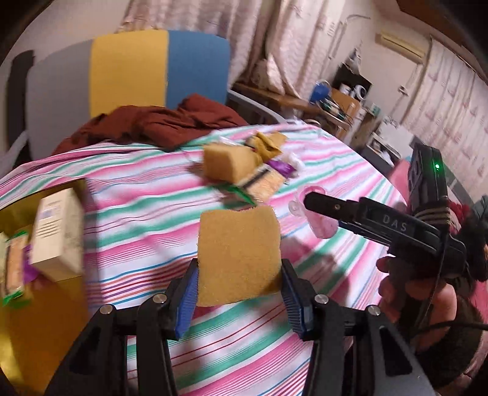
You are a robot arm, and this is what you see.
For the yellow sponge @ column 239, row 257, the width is 0.050 m.
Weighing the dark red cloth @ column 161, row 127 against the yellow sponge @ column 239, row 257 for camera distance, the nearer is the yellow sponge.
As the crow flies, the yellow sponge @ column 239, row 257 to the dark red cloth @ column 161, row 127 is 0.334 m.
